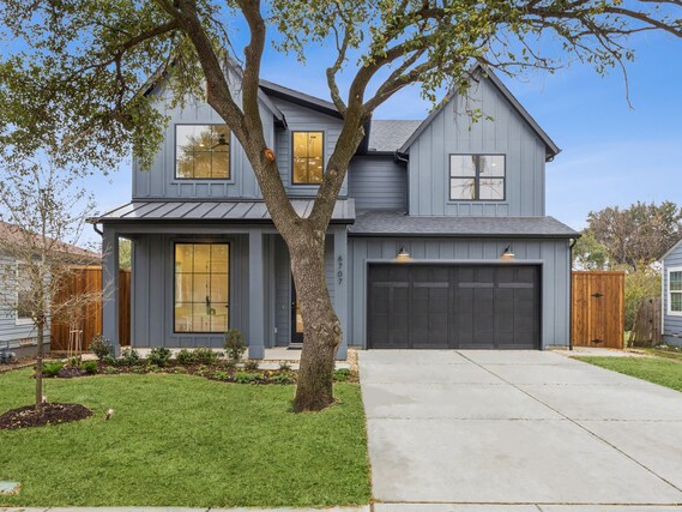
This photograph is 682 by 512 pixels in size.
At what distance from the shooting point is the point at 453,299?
38.7ft

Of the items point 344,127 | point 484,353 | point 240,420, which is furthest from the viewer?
point 484,353

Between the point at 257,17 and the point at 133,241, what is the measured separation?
702 cm

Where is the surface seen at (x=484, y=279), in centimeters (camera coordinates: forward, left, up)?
(1179, -368, -61)

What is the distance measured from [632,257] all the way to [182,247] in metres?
33.5

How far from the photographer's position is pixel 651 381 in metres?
8.06

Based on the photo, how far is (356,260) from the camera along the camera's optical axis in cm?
1171

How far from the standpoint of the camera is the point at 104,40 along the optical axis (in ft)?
26.9

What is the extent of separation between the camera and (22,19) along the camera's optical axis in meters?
8.15

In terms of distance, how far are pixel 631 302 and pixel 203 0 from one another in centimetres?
1619

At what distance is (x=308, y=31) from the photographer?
7209mm

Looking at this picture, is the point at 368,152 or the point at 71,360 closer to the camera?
the point at 71,360

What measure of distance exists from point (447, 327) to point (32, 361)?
9.53 m

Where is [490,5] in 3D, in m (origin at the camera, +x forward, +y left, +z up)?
(5.51, -1.79, 2.99)

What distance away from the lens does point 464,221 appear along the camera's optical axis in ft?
39.6

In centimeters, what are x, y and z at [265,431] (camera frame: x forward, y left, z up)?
(507, 81, -189)

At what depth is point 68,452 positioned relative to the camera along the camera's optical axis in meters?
4.52

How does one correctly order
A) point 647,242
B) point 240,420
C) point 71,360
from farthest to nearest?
point 647,242
point 71,360
point 240,420

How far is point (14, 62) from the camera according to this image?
861 cm

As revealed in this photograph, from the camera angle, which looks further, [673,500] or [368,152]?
[368,152]

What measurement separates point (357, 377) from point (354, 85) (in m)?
4.76

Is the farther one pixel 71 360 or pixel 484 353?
pixel 484 353

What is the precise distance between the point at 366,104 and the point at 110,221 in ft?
21.0
